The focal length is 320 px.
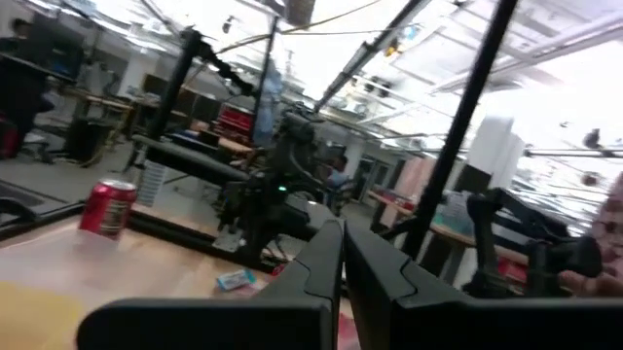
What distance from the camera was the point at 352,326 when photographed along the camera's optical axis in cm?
60.4

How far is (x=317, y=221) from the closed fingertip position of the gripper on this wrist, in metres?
1.090

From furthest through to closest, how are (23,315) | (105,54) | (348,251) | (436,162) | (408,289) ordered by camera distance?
(105,54)
(436,162)
(23,315)
(348,251)
(408,289)

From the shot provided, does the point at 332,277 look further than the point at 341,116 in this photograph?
No

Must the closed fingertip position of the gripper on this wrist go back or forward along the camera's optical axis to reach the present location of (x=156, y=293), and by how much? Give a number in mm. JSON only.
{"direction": "forward", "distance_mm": 349}

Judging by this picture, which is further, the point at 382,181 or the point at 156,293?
the point at 382,181

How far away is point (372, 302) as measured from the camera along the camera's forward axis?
7.2 cm

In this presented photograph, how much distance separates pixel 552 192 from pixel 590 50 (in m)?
1.899

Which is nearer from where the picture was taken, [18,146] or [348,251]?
[348,251]

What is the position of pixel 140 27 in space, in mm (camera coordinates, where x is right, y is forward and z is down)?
(-2459, 4426, -2133)

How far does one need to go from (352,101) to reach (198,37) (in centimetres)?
403.9

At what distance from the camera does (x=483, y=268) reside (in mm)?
791

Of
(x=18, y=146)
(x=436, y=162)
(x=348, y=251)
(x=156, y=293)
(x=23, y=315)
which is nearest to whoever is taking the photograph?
(x=348, y=251)

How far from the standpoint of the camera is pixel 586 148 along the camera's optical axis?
3.767 meters

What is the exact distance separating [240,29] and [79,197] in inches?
110.91

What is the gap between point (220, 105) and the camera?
4.682 metres

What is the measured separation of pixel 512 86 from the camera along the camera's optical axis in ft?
12.656

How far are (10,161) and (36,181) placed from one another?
517mm

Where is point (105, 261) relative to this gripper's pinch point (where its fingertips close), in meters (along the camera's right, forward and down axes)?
(-0.312, 0.342, 0.101)

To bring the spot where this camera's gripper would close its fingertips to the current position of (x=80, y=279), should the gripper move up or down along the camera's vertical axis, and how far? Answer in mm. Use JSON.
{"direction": "down", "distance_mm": 124}

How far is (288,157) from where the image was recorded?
55.3 cm

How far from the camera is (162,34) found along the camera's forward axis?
4.446 m

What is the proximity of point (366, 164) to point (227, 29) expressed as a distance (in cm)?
279.0

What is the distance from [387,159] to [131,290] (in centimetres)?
476.5

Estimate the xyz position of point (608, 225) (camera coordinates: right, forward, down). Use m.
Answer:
(1.920, 2.037, 0.307)

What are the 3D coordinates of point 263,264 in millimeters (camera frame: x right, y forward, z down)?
(-116, 719, 198)

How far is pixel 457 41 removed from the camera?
134.55 inches
